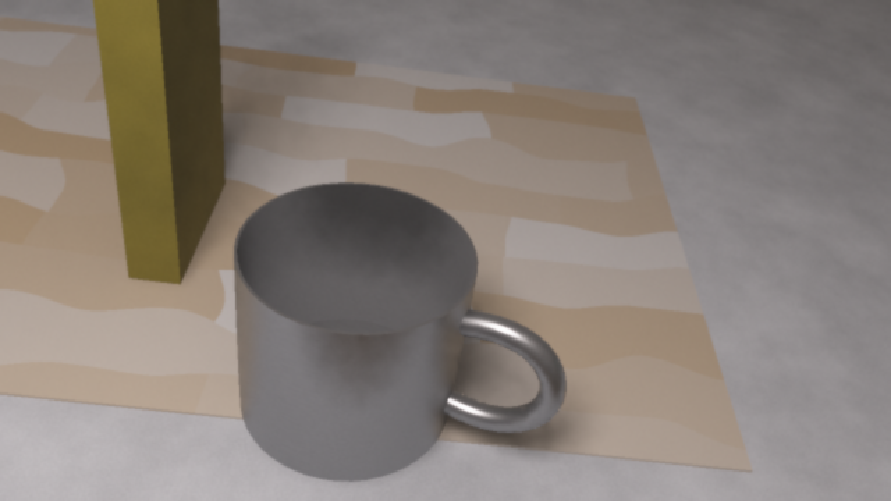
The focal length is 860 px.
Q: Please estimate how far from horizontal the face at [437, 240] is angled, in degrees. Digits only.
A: 90
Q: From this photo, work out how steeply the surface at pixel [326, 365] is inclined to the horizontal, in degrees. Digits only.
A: 90
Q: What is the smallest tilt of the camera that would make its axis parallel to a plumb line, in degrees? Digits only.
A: 52
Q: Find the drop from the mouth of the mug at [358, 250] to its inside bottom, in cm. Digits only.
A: 7.4
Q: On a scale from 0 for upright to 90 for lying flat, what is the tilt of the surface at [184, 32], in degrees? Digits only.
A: 0
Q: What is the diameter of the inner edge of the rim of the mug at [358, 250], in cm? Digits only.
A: 8.6
